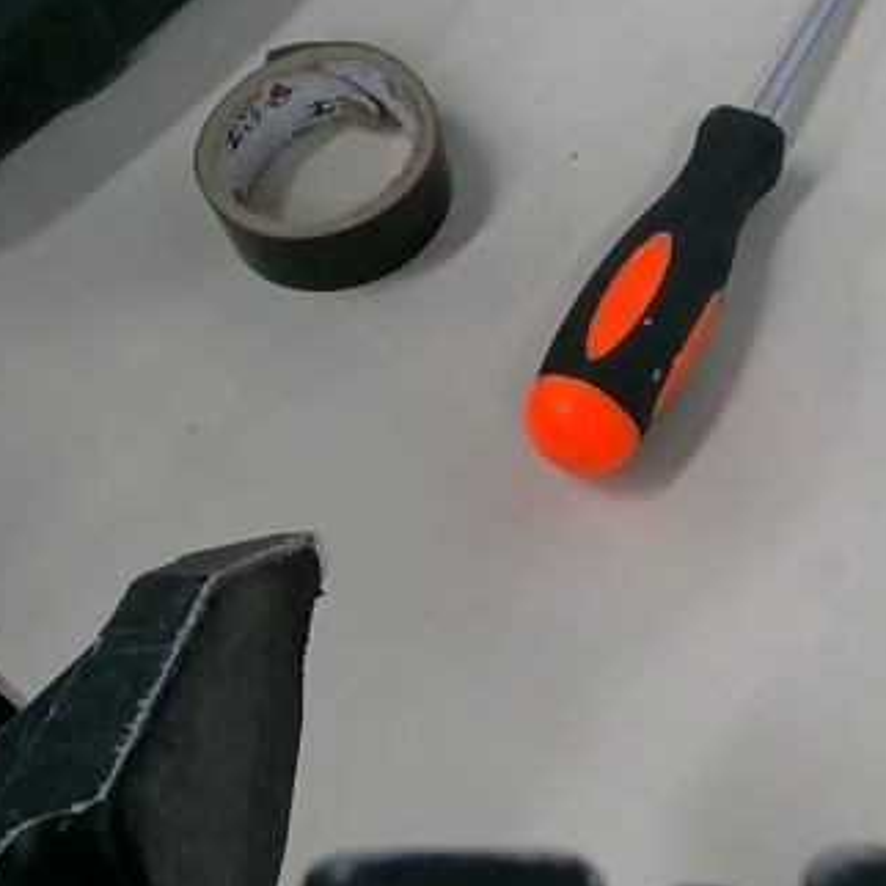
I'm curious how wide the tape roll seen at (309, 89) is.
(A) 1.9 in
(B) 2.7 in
A
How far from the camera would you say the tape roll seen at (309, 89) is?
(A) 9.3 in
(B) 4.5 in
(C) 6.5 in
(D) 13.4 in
A
